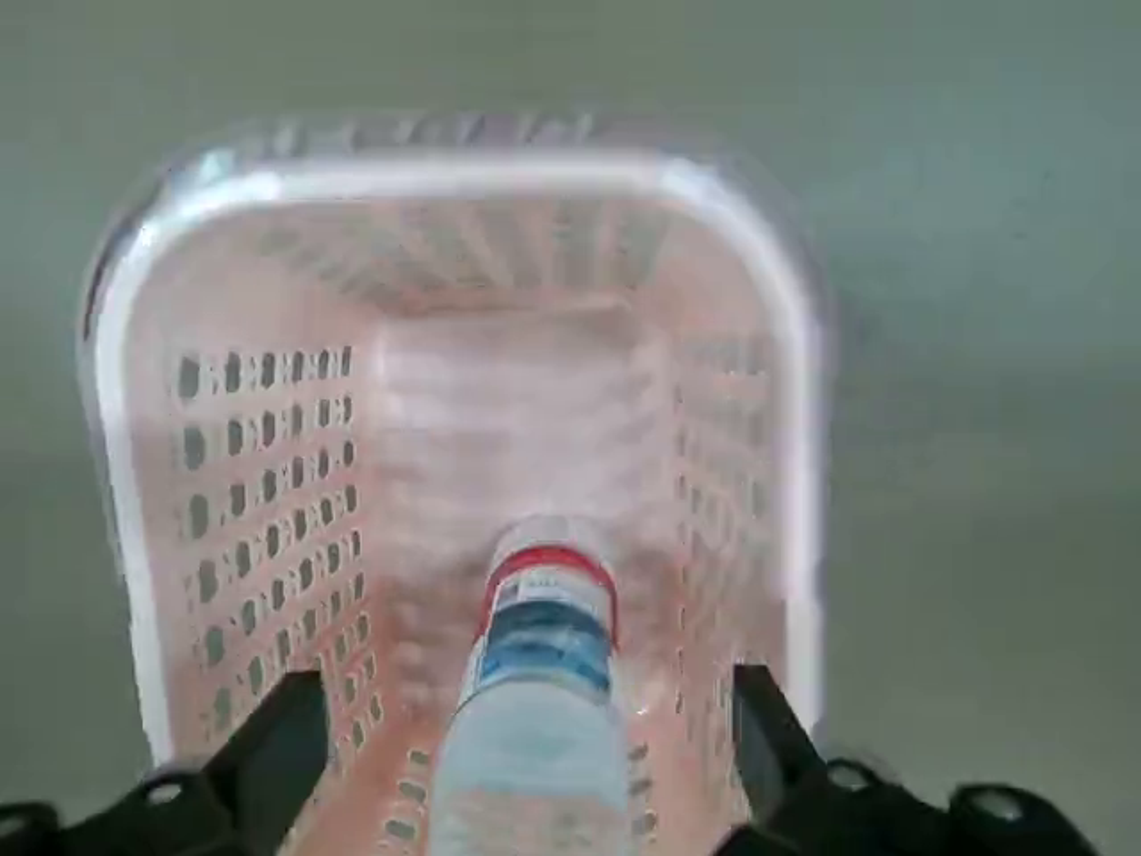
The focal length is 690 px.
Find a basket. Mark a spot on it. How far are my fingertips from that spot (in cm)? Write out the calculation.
Where the fingertips would meet: at (535, 673), depth ≈ 15.6 cm
Basket: at (382, 339), depth ≈ 32.9 cm
Ahead = object depth − fingertip depth = 32.9 − 15.6 = 17.3 cm
Right of the fingertips ≈ -8.2 cm
Down from the fingertips ≈ -9.8 cm
Distance = √(ahead² + right² + down²) = √(17.3² + (-8.2)² + (-9.8)²) = 21.5 cm
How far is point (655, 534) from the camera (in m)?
0.341
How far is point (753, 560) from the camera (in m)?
0.216
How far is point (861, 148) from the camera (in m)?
0.337
